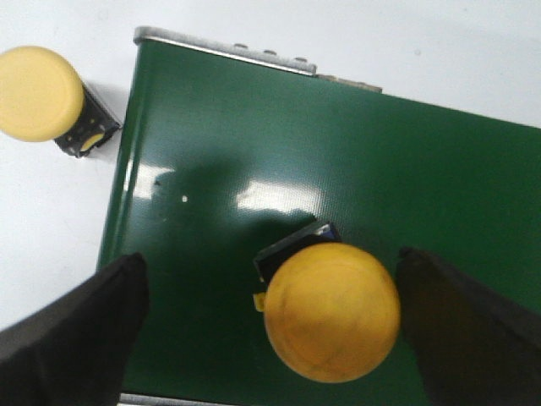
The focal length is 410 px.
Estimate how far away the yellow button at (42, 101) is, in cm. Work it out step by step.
True span ≈ 3.8 cm
Opposite edges: (42, 48), (42, 140)
Span in the image = 140 - 48 = 92 px
Distance from the camera = focal length * true span / span in the image = 410 * 3.8 / 92 = 16.9 cm
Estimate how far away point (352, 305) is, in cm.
11.8
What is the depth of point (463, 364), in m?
0.085
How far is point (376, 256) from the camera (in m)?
0.193
